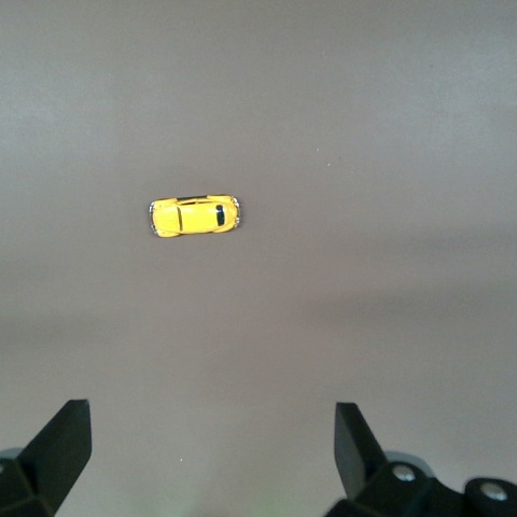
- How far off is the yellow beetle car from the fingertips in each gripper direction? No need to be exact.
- I'd say 4 centimeters left, 7 centimeters up and 35 centimeters forward.
